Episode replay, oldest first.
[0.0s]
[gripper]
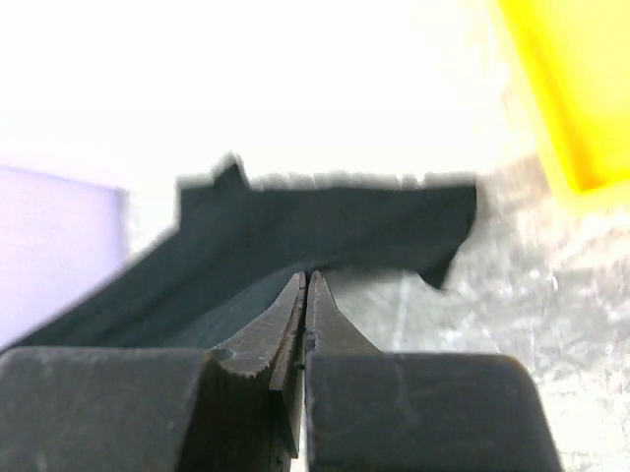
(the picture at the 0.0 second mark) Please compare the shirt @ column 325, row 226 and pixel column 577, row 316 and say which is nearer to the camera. pixel column 577, row 316
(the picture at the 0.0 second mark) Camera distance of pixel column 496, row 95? roughly 16.4 in
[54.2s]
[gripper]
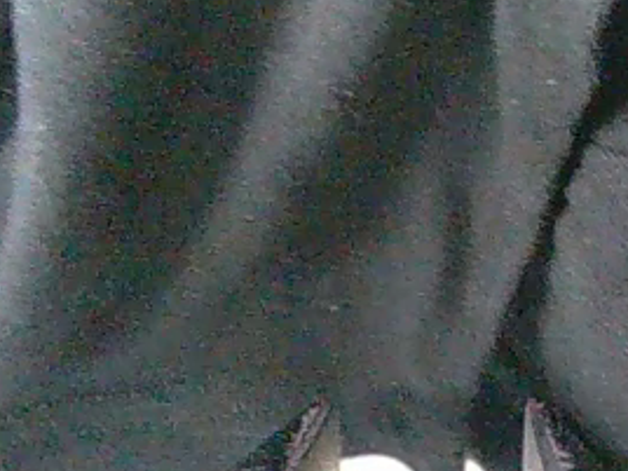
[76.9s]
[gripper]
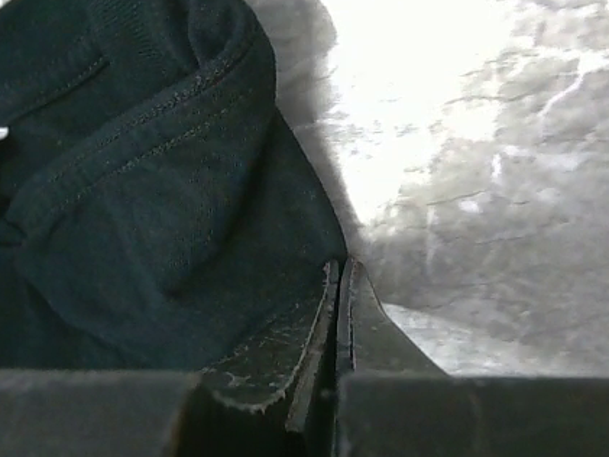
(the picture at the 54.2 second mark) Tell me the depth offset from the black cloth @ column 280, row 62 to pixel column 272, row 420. roughly 1.5 in
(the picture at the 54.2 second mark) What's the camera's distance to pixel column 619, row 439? roughly 4.7 in
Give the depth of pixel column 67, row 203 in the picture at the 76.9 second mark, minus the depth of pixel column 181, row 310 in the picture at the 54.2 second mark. 0.9 in
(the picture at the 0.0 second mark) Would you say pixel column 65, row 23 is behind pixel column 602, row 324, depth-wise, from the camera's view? yes
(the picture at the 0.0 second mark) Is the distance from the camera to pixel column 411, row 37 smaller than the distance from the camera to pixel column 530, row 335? no
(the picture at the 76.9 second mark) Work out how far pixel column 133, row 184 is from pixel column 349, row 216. roughly 2.3 in
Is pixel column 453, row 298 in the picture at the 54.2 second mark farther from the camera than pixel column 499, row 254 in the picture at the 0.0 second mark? no
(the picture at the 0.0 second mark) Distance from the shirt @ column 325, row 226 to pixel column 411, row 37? roughly 10.5 in
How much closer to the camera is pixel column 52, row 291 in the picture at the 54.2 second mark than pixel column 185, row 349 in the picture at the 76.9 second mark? 1.2 in
